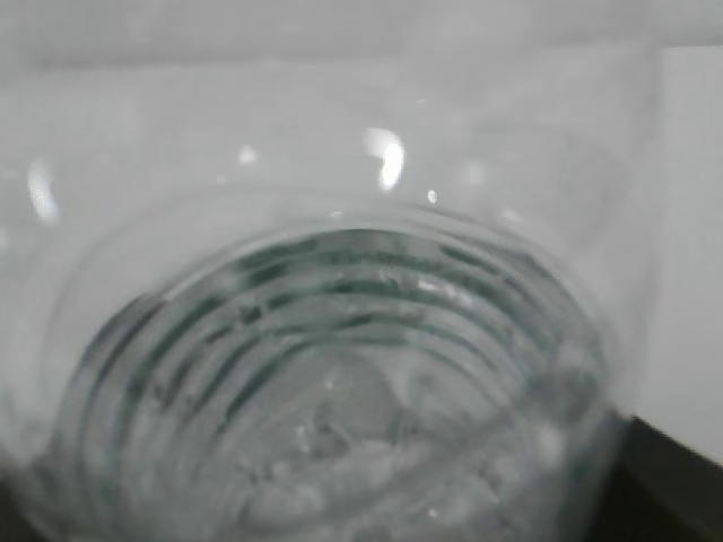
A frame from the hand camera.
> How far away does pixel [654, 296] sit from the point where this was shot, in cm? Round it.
18
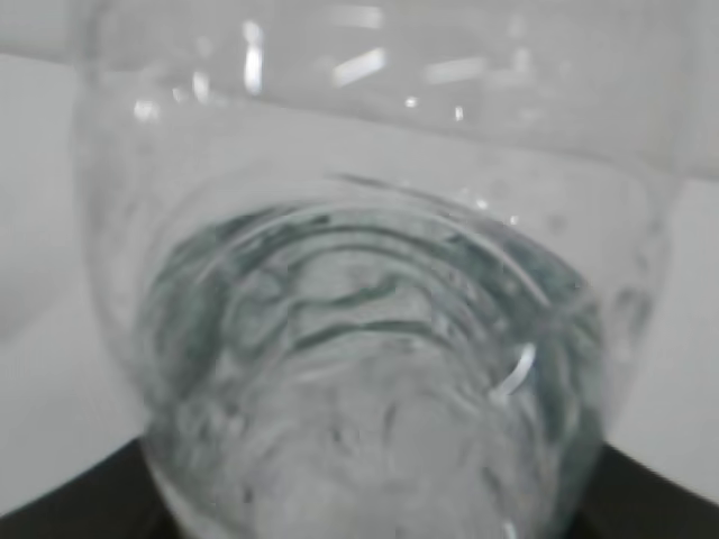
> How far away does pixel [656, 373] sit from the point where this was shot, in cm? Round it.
27
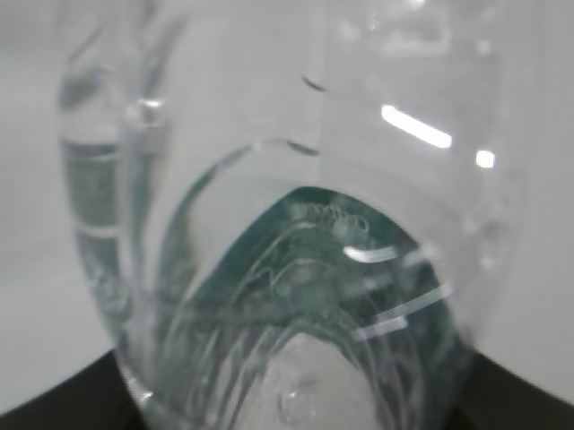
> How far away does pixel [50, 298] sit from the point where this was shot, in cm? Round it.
24
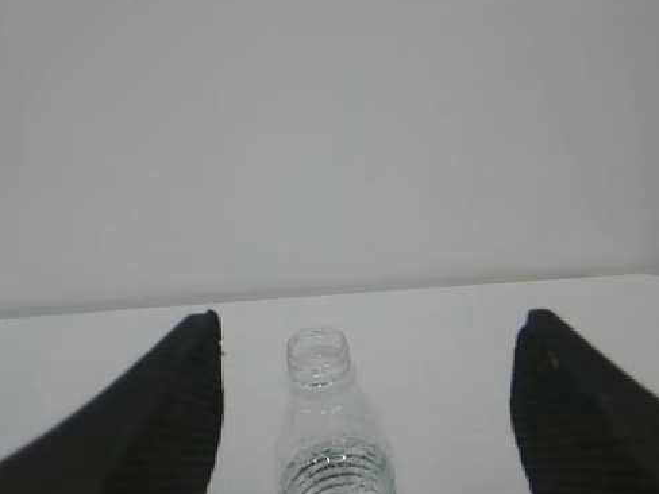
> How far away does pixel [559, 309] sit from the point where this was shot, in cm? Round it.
61
